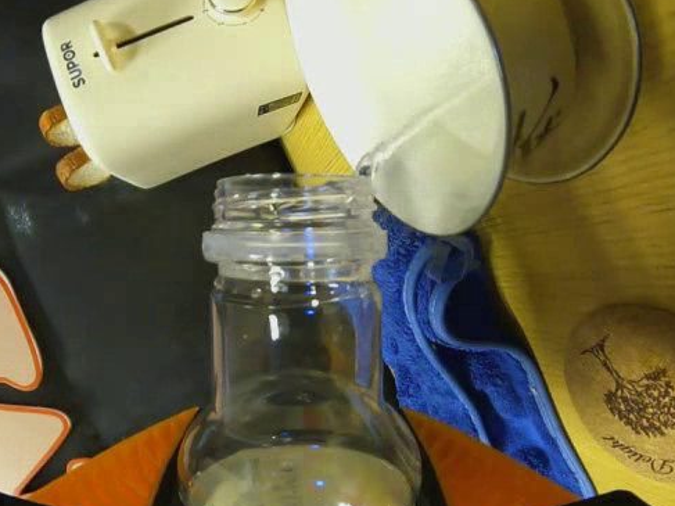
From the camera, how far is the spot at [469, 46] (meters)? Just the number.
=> 0.069
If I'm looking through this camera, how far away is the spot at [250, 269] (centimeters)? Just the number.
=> 8.5
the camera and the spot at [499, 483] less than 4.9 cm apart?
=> no
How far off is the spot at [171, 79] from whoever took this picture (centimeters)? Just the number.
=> 22.9
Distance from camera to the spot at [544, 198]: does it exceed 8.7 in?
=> no
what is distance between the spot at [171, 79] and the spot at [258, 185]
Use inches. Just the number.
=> 7.6
